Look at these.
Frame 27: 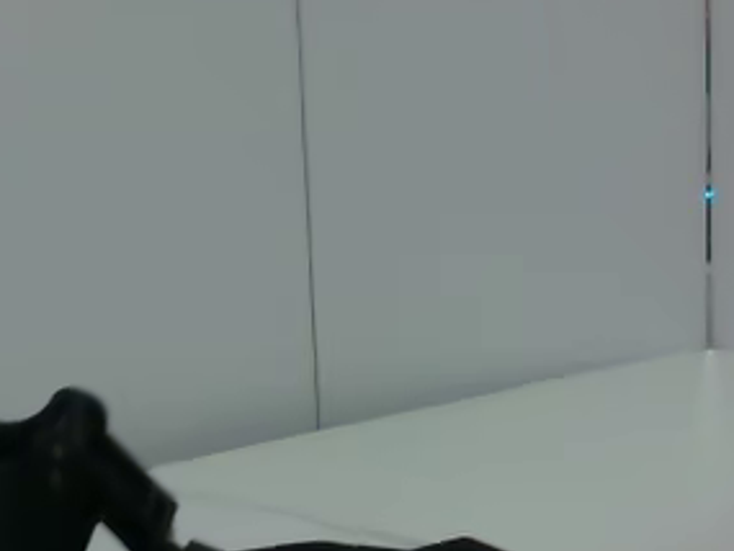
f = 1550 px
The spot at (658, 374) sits 124 cm from the camera.
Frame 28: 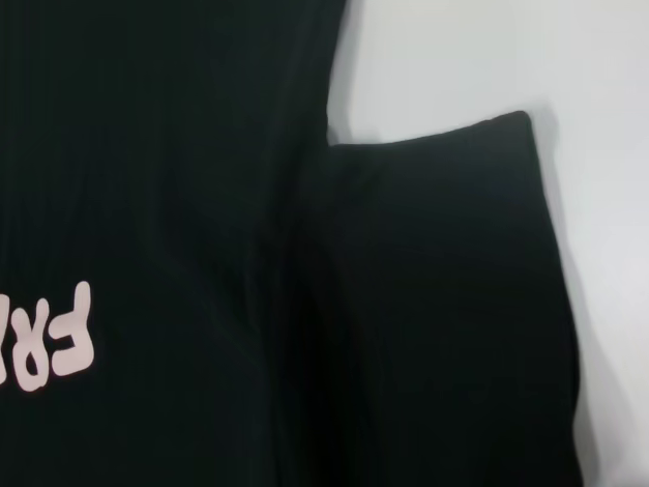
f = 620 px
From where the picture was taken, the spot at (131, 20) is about 36 cm away.
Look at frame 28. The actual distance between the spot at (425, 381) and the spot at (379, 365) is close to 2 cm.
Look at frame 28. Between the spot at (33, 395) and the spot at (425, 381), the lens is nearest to the spot at (425, 381).
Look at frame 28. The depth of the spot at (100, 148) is 35 cm.
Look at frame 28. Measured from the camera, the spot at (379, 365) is 23 cm away.
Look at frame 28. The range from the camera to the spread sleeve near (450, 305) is 22 cm.
